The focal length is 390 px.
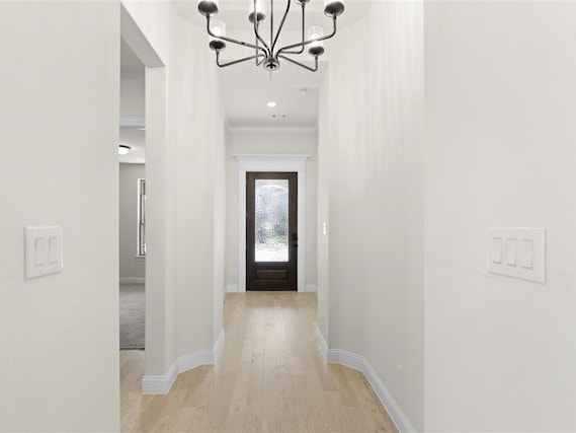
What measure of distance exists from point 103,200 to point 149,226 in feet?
4.34

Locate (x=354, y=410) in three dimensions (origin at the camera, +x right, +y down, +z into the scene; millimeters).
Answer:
(412, 1198, 2448)

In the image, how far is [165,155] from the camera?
8.86ft

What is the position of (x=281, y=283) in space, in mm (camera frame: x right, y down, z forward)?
(-107, 1122, 6590)

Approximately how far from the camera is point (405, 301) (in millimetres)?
2214

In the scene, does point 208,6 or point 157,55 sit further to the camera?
point 157,55

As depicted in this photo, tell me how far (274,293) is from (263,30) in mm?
4205

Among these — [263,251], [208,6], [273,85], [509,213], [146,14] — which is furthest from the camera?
[263,251]

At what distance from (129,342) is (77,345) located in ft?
9.46

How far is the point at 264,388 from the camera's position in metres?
2.74

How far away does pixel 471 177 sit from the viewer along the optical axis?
3.65ft

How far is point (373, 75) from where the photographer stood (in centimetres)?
283

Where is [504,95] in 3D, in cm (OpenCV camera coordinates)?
(53, -29, 98)

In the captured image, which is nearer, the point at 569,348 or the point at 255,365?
the point at 569,348

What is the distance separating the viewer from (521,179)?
0.92 metres

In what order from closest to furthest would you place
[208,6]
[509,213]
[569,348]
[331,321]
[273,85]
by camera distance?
[569,348] → [509,213] → [208,6] → [331,321] → [273,85]

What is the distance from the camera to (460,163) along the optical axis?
1166 mm

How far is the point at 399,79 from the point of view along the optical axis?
7.65 ft

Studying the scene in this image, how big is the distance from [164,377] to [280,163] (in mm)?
4420

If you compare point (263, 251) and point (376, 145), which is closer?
point (376, 145)

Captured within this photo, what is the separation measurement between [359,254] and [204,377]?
1.50 m

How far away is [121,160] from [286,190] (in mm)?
3398

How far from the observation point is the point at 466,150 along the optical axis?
114cm
